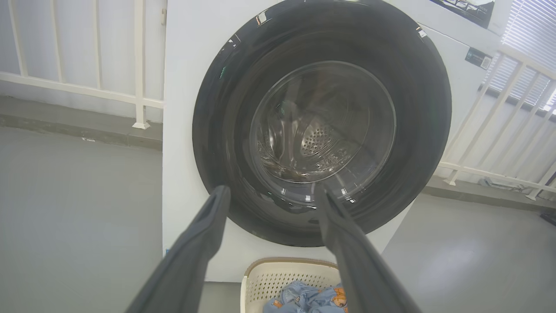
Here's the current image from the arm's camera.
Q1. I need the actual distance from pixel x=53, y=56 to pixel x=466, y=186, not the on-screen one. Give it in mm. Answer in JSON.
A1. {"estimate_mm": 2780}

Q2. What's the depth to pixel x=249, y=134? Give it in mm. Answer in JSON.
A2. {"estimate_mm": 404}

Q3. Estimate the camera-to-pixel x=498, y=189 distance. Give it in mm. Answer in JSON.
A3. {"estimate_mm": 1744}

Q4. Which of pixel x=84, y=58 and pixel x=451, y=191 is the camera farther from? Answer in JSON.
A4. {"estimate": "pixel x=451, y=191"}

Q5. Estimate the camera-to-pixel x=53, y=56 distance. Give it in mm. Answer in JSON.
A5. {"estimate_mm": 1009}

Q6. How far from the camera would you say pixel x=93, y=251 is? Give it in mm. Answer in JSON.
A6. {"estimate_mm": 580}

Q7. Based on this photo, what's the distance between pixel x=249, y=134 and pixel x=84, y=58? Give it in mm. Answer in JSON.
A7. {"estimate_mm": 1243}

